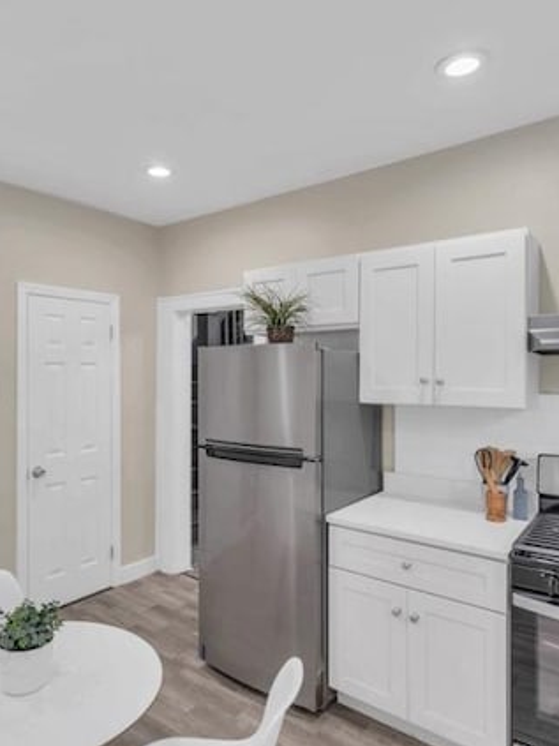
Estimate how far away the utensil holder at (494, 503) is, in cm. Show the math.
Endpoints: (495, 483), (495, 522)
True size ~ 17.8 cm
Size in pixels = 522 - 483 = 39 px
Focal length ~ 520 px
Depth = focal length * true size / size in pixels = 520 * 17.8 / 39 = 237.3 cm
